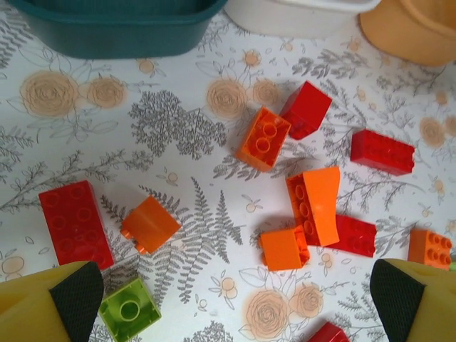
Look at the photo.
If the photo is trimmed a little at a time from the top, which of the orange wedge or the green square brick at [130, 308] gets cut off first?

the orange wedge

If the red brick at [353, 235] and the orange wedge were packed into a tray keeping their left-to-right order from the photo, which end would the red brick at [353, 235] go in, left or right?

right

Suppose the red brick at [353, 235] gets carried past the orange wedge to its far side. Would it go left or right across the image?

left

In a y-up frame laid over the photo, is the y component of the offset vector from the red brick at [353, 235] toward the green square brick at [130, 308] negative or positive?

negative

